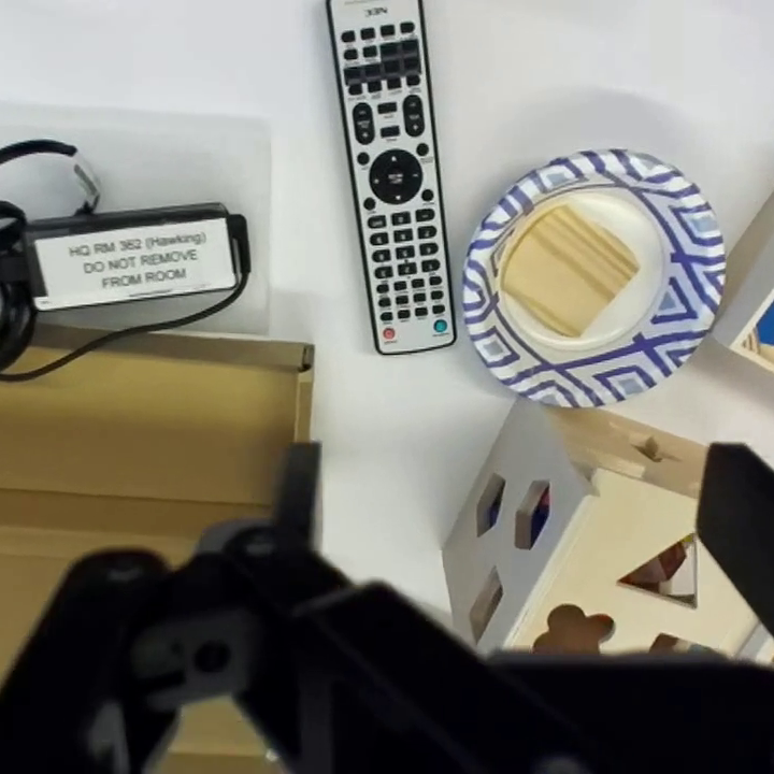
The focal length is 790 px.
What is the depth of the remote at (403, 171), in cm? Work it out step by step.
True size ~ 5.0 cm
Edge pixels: (351, 179), (439, 167)
Size in the image = sqrt((439 - 351)**2 + (179 - 167)**2) = 89 px
Distance from the camera = focal length * true size / size in the image = 790 * 5.0 / 89 = 44.4 cm
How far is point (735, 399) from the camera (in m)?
0.522
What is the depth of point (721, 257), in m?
0.451
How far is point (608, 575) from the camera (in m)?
0.427
